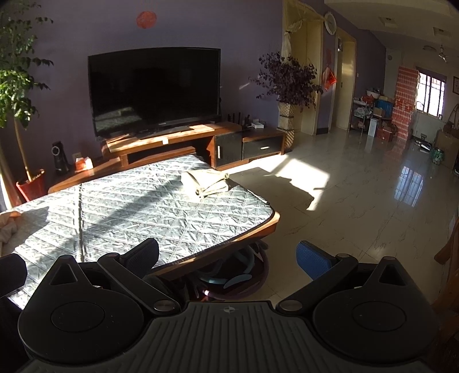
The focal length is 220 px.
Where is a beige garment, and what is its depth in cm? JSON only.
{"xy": [200, 183], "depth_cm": 81.3}
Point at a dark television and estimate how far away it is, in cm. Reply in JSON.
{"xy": [153, 89], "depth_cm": 139.7}
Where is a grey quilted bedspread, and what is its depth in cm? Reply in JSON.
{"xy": [88, 220], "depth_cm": 64.6}
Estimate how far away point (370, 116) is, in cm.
359.6
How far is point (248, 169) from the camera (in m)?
1.999
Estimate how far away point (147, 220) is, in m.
0.670
